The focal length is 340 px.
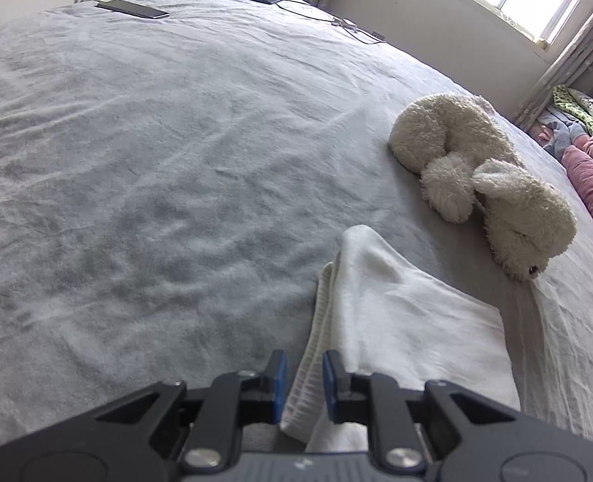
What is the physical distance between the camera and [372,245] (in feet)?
0.703

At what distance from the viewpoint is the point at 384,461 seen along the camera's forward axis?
2.19 inches

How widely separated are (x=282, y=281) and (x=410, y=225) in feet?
0.531

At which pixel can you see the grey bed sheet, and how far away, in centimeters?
(146, 182), 24.1 centimeters

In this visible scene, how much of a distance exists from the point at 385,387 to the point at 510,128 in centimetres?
130.3

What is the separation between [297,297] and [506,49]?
2.409 meters

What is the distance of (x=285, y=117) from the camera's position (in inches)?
14.93

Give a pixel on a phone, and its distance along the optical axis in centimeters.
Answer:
(132, 9), 55.6 centimeters

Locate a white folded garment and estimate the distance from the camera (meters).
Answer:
[404,320], 0.200 meters

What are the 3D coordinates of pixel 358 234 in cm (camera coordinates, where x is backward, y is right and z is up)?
(-21.3, 3.9, 0.4)

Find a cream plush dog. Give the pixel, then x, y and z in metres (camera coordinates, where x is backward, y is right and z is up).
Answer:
(482,182), at (-0.325, 0.196, 0.067)

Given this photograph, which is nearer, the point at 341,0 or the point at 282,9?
the point at 282,9

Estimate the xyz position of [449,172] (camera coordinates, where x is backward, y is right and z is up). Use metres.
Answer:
(-0.353, 0.169, 0.079)

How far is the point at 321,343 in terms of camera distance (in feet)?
0.598

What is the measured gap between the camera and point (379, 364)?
168 mm

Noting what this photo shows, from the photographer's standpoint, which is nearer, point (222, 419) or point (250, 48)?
point (222, 419)

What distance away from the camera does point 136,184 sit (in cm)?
23.7

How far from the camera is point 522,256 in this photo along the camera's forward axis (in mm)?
330

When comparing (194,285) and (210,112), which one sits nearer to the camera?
(194,285)

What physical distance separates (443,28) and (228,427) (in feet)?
8.037

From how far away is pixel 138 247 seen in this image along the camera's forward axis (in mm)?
202
